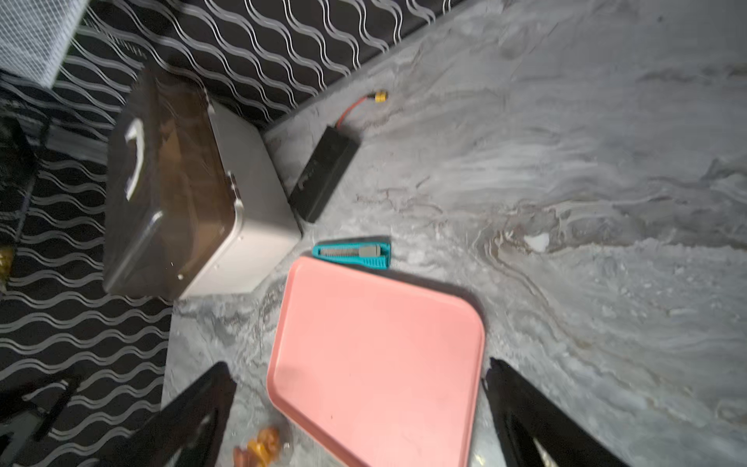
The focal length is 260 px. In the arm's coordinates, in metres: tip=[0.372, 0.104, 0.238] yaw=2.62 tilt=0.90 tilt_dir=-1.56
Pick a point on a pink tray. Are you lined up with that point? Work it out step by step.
Pink tray: pixel (377, 359)
Going straight down, the gripper lands at: (476, 333)
Offset right in the picture ~ -0.124 m
Offset up in the picture ~ -0.035 m
Picture right, in the arm's axes = (cos(yaw), sin(yaw)) = (cos(2.62), sin(2.62)) = (-0.867, 0.498)
Picture up, in the arm's axes = (-sin(yaw), cos(yaw)) = (-0.498, -0.867)
Move = offset right * picture right + offset up * picture up = -0.124 * (-0.867, 0.498) + (-0.035) * (-0.498, -0.867) = (0.125, -0.031) m
Goal = tip + move = (0.372, 0.104) + (0.125, -0.031) = (0.497, 0.073) m
Distance to move = sqrt(0.125**2 + (-0.031)**2) = 0.129 m
Lined up (within 0.02 m)? 0.129 >= 0.02, so no
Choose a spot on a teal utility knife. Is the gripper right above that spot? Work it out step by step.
Teal utility knife: pixel (369, 253)
Going straight down, the gripper lands at: (476, 333)
Offset right in the picture ~ -0.125 m
Offset up in the picture ~ 0.089 m
Picture right, in the arm's axes = (cos(yaw), sin(yaw)) = (cos(2.62), sin(2.62)) = (-0.867, 0.498)
Picture up, in the arm's axes = (-sin(yaw), cos(yaw)) = (-0.498, -0.867)
Move = offset right * picture right + offset up * picture up = -0.125 * (-0.867, 0.498) + 0.089 * (-0.498, -0.867) = (0.064, -0.139) m
Goal = tip + move = (0.372, 0.104) + (0.064, -0.139) = (0.436, -0.035) m
Distance to move = sqrt(0.064**2 + (-0.139)**2) = 0.153 m
Lined up (within 0.02 m)? 0.153 >= 0.02, so no
